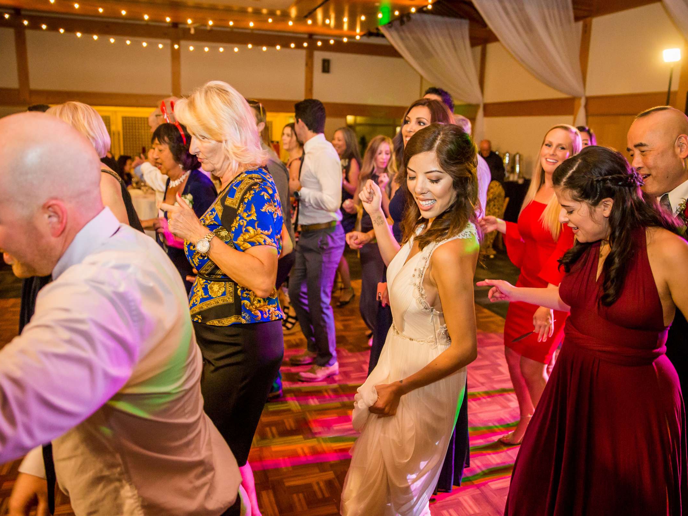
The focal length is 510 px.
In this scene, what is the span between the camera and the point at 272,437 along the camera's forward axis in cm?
280

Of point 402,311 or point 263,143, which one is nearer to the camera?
point 402,311

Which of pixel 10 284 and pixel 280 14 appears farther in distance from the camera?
pixel 280 14

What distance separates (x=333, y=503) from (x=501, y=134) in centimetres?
874

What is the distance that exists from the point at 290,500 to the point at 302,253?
1700 mm

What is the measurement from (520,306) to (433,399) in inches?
49.8

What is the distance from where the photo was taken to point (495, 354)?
398 centimetres

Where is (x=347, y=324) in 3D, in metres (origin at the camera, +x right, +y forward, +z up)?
(0.03, 4.67, -0.61)

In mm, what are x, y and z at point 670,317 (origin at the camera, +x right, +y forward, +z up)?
(952, 1461, -175)

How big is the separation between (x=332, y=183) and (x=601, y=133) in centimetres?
578

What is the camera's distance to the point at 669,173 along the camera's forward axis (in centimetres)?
194

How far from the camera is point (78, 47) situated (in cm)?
903

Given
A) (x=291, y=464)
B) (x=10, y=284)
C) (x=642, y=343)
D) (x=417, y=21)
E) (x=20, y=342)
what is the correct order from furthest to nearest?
(x=417, y=21) → (x=10, y=284) → (x=291, y=464) → (x=642, y=343) → (x=20, y=342)

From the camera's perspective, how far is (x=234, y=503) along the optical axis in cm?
116

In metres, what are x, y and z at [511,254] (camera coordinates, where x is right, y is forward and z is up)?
(0.97, 2.93, 0.02)

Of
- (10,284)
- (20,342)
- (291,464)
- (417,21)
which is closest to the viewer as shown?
(20,342)

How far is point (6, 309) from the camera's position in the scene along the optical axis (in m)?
4.78

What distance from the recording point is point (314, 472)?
2.49 metres

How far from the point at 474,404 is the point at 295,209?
1927 millimetres

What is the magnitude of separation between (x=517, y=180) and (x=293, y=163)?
562cm

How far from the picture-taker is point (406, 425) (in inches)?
63.7

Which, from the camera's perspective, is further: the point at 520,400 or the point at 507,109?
the point at 507,109

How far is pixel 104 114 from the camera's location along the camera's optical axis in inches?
378
